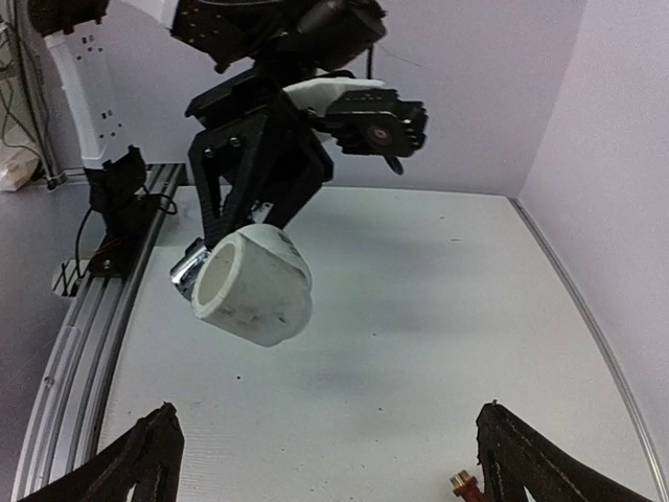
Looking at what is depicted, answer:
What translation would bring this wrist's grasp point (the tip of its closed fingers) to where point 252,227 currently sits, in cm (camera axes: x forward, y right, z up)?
(6.2, -3.5, 6.2)

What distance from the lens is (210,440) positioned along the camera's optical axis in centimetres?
33.5

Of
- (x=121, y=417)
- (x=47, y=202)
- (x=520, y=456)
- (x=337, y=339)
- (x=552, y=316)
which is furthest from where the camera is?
(x=47, y=202)

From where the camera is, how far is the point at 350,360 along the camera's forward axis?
427 mm

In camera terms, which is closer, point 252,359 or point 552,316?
point 252,359

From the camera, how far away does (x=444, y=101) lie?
0.617m

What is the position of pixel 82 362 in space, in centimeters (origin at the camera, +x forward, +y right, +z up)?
(37.0, -31.0, -14.0)

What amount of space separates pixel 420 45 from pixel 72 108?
0.554m

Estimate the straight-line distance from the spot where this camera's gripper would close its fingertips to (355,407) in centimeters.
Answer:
31.4

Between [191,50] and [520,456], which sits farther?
[191,50]

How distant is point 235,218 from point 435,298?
15.45 inches

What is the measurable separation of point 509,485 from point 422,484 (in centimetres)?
30.4

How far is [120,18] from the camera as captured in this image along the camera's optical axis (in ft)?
1.544

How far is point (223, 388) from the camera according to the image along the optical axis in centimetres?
38.3

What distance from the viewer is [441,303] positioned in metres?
0.503

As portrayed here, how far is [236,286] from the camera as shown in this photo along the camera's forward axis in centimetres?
11.7

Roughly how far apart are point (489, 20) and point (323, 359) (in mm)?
632

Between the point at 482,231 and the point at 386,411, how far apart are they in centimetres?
40.9

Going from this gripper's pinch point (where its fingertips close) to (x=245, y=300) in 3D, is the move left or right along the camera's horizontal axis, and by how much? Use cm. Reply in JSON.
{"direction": "left", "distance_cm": 3.0}

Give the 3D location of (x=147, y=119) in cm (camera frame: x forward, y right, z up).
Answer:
(60.9, -34.7, 25.6)

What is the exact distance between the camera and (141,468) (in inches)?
2.76

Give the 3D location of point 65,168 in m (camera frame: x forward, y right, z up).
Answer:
(0.641, -0.581, 0.184)

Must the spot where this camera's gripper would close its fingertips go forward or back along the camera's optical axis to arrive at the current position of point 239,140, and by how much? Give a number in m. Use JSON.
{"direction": "forward", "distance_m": 0.109}

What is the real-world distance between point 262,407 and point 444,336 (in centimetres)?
25.4

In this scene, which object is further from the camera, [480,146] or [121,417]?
[480,146]

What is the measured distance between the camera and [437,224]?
2.110 ft

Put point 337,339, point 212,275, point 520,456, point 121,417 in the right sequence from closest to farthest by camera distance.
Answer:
point 520,456
point 212,275
point 121,417
point 337,339
